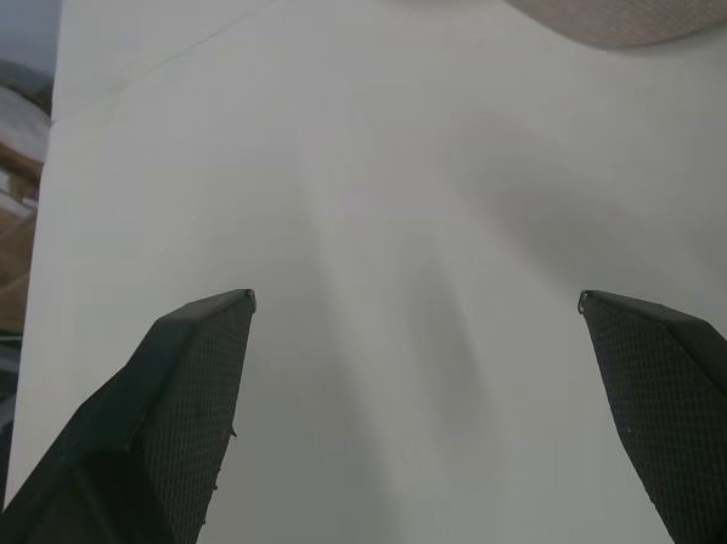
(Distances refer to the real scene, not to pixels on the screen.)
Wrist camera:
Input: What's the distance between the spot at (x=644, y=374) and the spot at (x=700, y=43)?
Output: 16.4 cm
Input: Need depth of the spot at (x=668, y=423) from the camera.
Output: 7.3 cm
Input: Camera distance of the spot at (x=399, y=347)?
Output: 19.1 cm
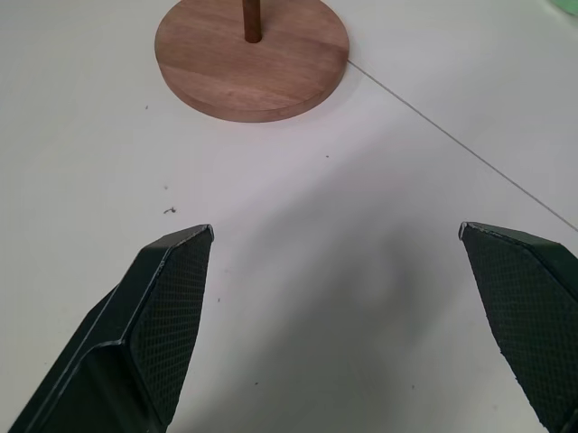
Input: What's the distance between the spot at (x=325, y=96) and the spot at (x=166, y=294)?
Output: 19.2 cm
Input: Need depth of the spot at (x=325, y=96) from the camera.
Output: 23.1 cm
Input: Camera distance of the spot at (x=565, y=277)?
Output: 6.7 cm
